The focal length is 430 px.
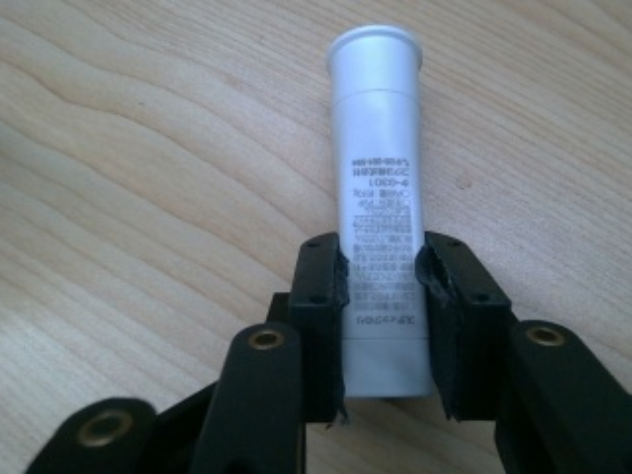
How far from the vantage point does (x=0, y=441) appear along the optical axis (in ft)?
0.352

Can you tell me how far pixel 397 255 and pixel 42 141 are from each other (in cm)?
11.5

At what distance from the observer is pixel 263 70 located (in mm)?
136

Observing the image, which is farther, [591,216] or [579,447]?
[591,216]

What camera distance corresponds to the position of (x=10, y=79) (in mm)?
140

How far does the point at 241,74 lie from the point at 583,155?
106 millimetres

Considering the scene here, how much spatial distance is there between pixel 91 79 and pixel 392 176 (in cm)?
10.9

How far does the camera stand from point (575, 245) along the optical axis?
113mm

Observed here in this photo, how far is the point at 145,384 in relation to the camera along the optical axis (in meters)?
0.109

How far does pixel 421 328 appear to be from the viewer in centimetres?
7.5

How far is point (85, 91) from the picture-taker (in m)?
0.137

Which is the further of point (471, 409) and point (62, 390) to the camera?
point (62, 390)

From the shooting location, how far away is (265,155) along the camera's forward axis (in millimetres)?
127

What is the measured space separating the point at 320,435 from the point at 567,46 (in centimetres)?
13.9

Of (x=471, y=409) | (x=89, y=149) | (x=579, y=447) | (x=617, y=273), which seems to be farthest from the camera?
(x=89, y=149)

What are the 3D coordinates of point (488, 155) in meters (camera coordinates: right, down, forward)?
(0.051, -0.024, 0.123)

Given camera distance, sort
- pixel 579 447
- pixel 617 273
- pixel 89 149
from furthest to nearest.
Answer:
pixel 89 149, pixel 617 273, pixel 579 447

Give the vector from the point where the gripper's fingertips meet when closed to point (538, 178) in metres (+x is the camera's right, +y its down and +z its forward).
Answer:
(0.048, -0.023, 0.008)

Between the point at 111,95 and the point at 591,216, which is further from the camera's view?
the point at 111,95

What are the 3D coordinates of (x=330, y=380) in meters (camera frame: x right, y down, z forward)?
(0.003, 0.023, 0.069)

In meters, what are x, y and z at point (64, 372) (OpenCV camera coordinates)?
(-0.063, 0.034, 0.111)

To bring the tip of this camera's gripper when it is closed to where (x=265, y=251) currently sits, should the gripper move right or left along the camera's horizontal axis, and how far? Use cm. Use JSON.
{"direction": "left", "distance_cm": 3.0}

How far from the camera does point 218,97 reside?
0.134 metres

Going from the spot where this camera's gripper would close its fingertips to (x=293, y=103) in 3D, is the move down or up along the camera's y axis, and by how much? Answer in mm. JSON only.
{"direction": "up", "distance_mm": 47}

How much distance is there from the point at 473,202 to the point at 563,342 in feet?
0.205

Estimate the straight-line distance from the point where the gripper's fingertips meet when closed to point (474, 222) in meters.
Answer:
0.030

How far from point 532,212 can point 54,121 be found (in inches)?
5.65
